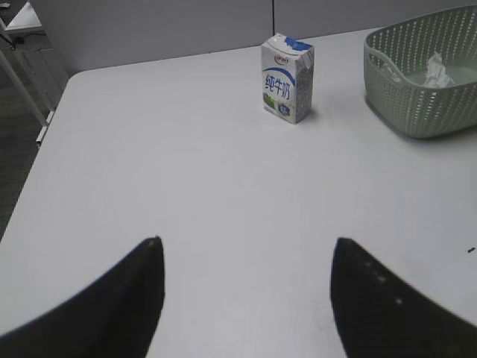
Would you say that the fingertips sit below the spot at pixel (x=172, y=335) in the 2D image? no
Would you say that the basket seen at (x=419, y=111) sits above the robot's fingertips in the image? yes
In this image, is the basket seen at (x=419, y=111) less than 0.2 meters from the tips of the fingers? no
